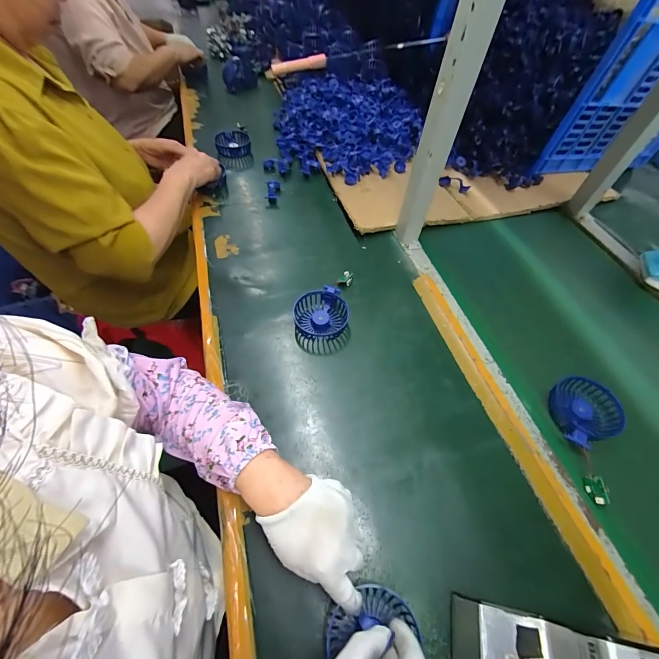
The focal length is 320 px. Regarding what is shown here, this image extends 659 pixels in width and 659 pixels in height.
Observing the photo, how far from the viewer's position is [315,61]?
0.90 m

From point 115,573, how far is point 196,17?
178.7 cm

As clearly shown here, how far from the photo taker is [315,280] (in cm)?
59.1

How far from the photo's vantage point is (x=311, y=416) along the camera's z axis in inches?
17.53

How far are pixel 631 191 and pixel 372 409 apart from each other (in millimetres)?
914

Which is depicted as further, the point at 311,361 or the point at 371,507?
the point at 311,361

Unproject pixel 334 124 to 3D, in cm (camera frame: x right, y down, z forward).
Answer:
(1.2, -49.3, 76.9)

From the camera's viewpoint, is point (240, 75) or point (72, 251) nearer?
point (72, 251)

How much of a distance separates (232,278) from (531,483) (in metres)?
0.55

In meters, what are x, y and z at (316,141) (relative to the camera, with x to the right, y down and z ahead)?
(-0.032, -0.465, 0.788)

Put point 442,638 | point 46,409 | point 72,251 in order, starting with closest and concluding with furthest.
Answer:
point 46,409, point 442,638, point 72,251

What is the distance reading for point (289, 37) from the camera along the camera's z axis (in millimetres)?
1012

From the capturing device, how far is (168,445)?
39.1 centimetres

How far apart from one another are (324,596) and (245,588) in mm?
84

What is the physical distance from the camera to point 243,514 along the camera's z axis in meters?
0.37

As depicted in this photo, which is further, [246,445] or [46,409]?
[246,445]

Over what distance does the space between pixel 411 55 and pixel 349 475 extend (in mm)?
1173

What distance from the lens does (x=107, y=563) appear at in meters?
0.23

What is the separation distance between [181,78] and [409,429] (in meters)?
1.17

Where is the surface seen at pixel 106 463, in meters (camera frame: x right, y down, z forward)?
(-0.183, 0.110, 0.262)

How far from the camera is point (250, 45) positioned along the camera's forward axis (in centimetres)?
107.9

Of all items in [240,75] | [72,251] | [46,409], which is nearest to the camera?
[46,409]

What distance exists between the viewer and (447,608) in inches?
12.98
